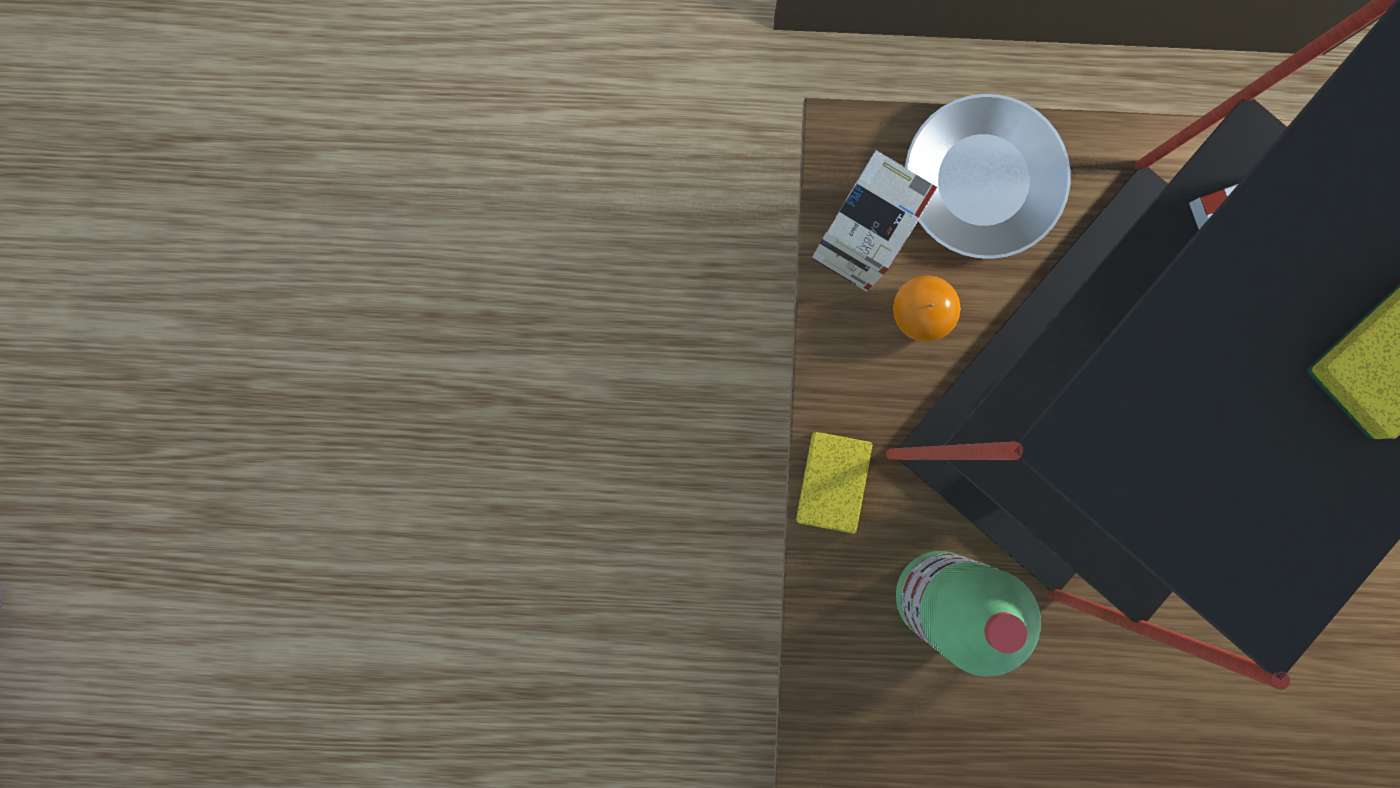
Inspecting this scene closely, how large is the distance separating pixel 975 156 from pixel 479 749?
3.693ft

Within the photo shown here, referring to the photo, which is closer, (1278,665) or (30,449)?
(1278,665)

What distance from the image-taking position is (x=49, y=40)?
210.1cm

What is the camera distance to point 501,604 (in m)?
2.065

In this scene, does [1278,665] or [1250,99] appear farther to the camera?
[1250,99]

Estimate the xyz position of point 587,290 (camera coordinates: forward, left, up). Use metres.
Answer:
(2.085, 0.161, 0.149)

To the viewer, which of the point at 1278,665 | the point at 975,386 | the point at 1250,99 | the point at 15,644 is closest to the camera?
the point at 1278,665

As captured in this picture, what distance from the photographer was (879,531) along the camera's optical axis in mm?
1427

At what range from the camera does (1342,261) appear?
87.8cm

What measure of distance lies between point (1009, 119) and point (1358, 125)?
0.568 m

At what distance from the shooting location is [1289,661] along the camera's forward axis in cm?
86.8

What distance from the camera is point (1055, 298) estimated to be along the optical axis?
4.671ft

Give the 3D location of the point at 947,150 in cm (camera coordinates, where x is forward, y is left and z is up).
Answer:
(143.9, -24.5, 24.1)

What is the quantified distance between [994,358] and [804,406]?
19.1 cm

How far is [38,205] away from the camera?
6.858ft

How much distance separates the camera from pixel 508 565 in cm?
206.7

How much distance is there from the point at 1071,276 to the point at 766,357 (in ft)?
2.335
